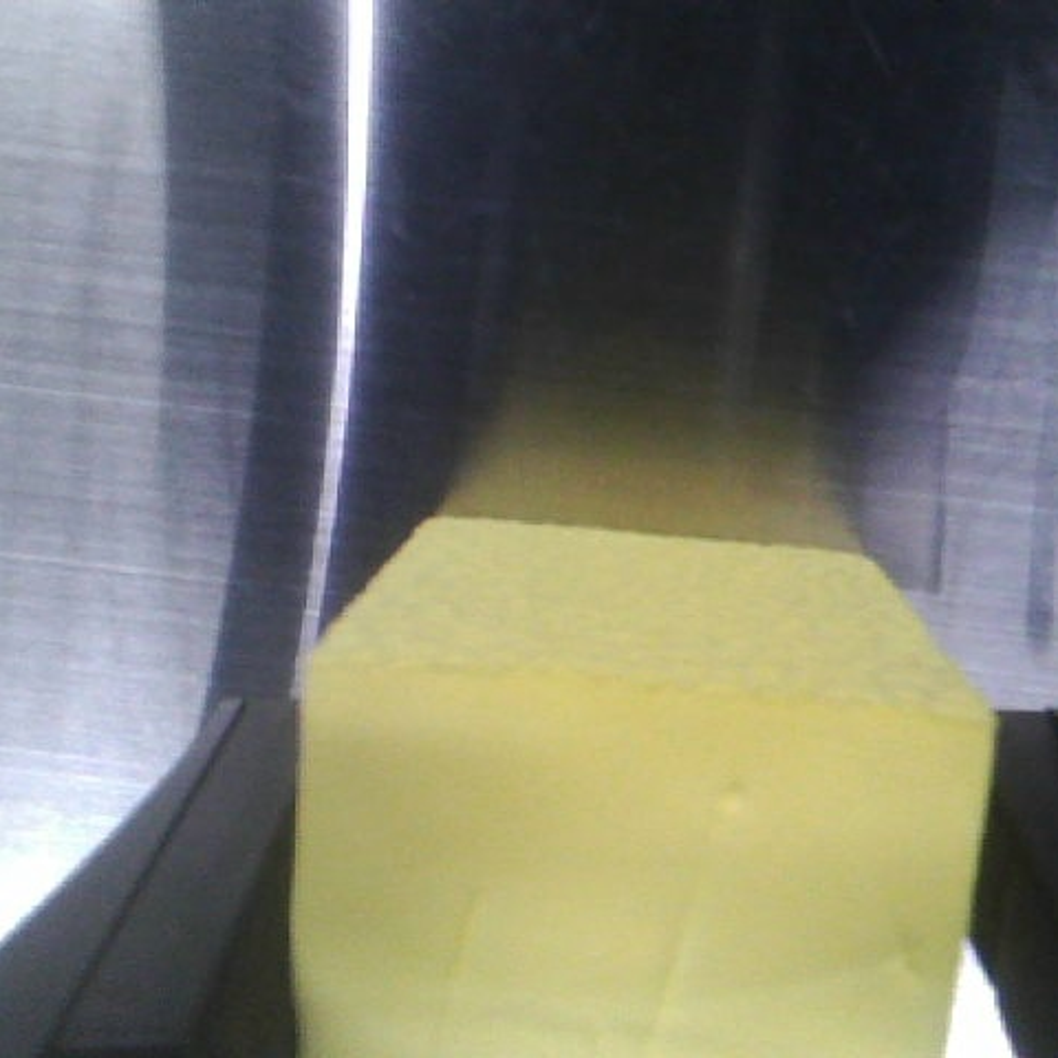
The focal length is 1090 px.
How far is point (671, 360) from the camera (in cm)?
14.0
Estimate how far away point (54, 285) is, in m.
0.141
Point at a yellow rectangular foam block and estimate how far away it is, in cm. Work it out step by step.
Location: (642, 792)
Edges: (301, 784), (982, 816)
Size in the image = √((982 − 301)² + (816 − 784)²) = 682 px
True size ≈ 5.2 cm
Depth = focal length × true size / size in the image = 1090 × 5.2 / 682 = 8.3 cm
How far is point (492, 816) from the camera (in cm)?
8.7
